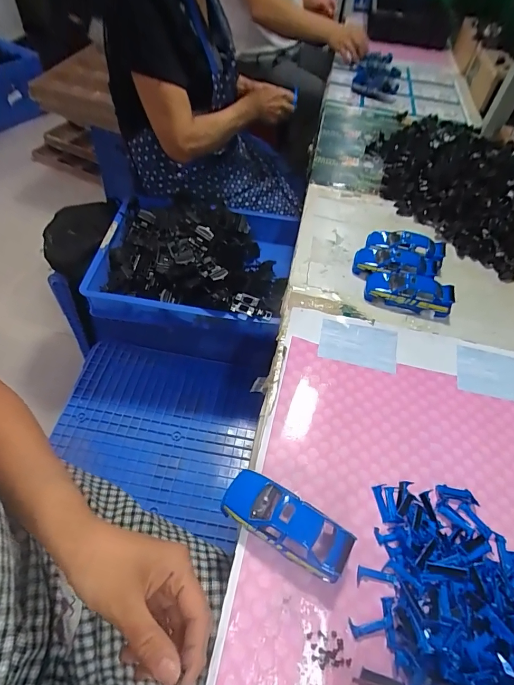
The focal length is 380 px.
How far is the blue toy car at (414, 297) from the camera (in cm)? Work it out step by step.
Edge pixels: (365, 284), (454, 302)
Actual size ≈ 14.0 cm
Size in the image = √((454 − 365)² + (302 − 284)²) = 91 px
Distance from the camera = focal length × actual size / size in the image = 380 × 14.0 / 91 = 58.5 cm
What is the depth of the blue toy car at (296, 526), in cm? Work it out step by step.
Edge pixels: (230, 485), (346, 563)
Actual size ≈ 13.7 cm
Size in the image = √((346 − 230)² + (563 − 485)²) = 140 px
Distance from the camera = focal length × actual size / size in the image = 380 × 13.7 / 140 = 37.2 cm
